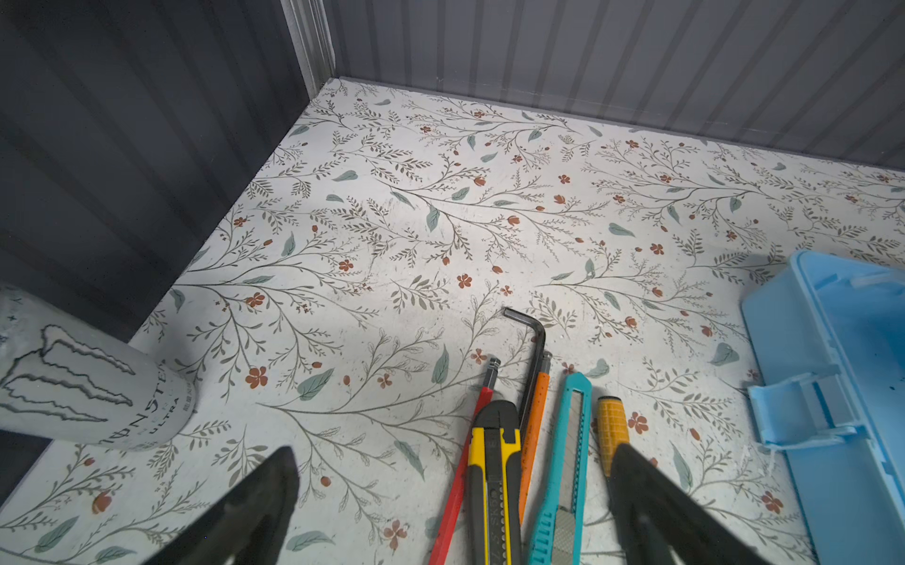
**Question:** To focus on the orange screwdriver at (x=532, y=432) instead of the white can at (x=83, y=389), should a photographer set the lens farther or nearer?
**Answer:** farther

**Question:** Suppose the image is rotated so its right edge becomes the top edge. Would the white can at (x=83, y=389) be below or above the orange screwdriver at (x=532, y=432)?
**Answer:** below

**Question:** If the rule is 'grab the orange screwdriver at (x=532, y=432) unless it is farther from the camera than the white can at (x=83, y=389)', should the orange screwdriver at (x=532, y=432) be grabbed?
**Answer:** no

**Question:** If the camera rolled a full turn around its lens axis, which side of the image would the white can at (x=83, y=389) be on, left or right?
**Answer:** left

